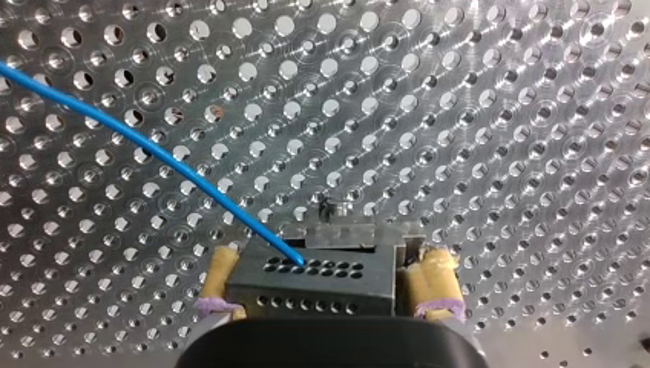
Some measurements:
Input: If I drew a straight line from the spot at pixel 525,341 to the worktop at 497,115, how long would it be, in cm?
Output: It comes to 16.0 cm.
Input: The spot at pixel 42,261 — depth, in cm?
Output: The spot at pixel 42,261 sits about 26.7 cm away.
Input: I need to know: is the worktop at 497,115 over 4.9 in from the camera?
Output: Yes
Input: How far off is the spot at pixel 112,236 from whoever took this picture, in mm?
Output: 263 mm or so.
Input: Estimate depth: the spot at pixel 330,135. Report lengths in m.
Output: That's 0.241 m.
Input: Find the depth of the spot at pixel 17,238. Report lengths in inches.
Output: 10.2 in or so.
